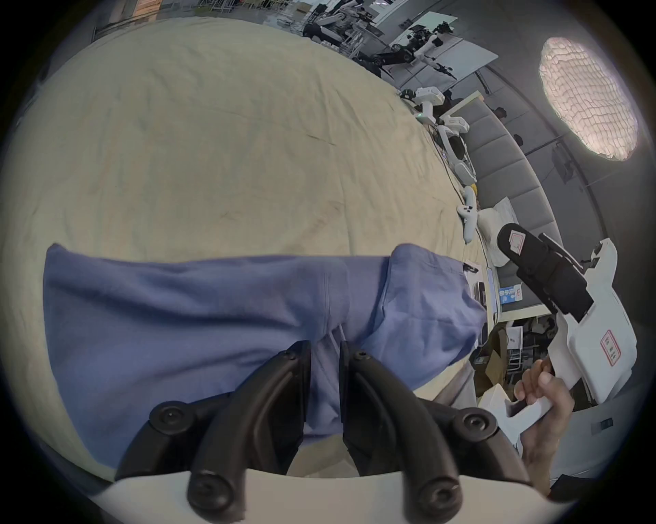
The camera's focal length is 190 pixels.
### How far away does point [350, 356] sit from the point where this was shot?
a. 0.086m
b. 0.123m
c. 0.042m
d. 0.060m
a

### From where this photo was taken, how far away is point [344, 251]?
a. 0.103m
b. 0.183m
b

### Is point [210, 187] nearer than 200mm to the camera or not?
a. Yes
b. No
a

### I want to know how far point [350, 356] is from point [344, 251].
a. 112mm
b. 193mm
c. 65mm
a

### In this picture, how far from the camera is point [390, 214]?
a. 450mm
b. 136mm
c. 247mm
c

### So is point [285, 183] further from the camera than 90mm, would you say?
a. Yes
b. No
a

